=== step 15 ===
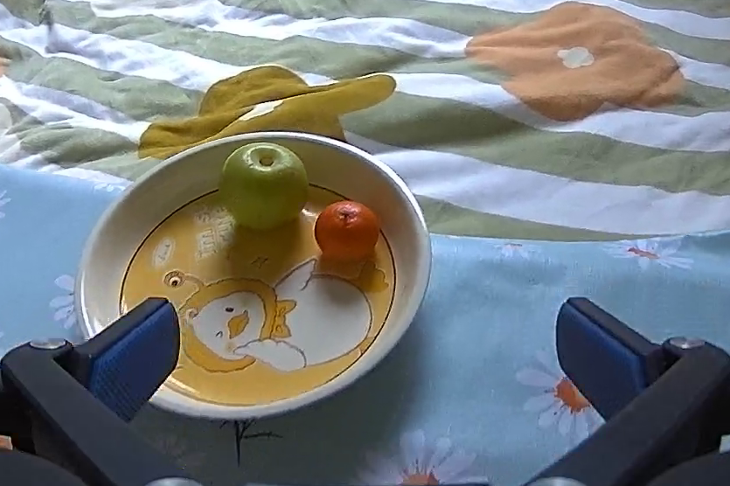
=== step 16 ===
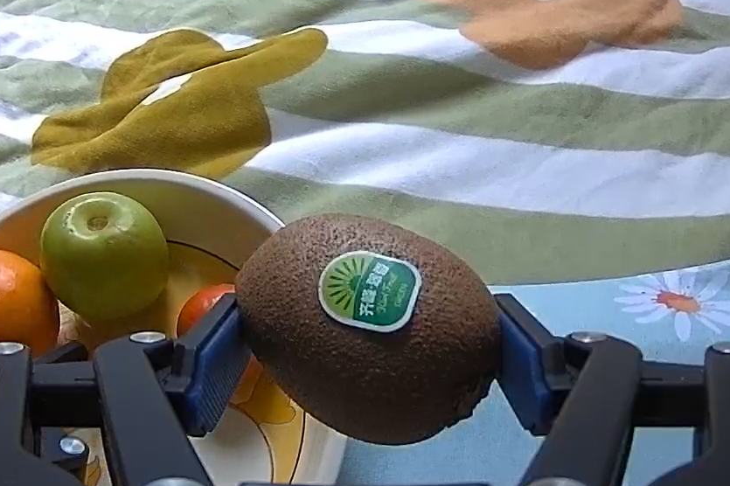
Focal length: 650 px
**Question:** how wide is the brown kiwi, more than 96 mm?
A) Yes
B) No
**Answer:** B) No

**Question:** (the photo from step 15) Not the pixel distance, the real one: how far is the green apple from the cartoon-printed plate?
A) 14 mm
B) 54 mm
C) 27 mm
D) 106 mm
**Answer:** D) 106 mm

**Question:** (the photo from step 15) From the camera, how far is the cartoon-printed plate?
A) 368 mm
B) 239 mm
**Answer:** A) 368 mm

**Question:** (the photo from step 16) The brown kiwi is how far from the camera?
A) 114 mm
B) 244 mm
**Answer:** A) 114 mm

